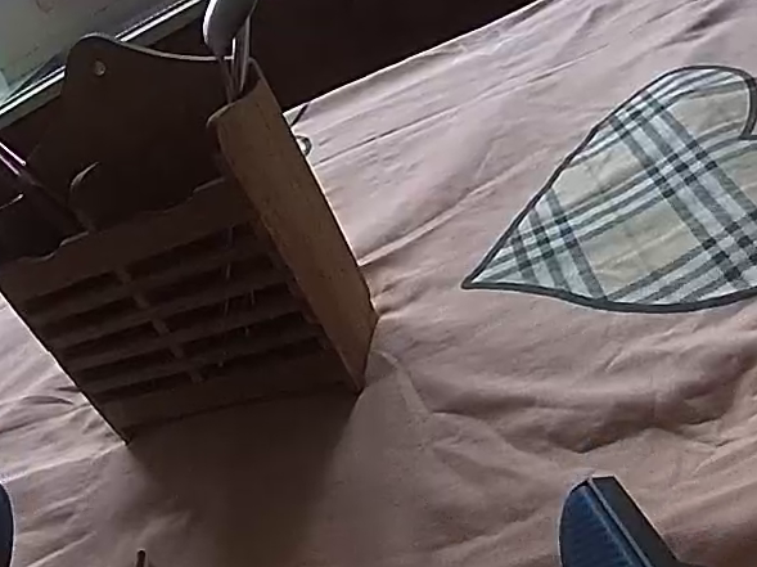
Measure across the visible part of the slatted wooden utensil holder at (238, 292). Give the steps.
True span: about 15.5 cm
Edges: (82, 389), (333, 214)
Apparent span = sqrt((333 - 82)^2 + (389 - 214)^2) = 306 px
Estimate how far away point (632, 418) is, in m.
0.254
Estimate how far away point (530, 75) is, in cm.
54.3
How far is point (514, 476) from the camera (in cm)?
26.3
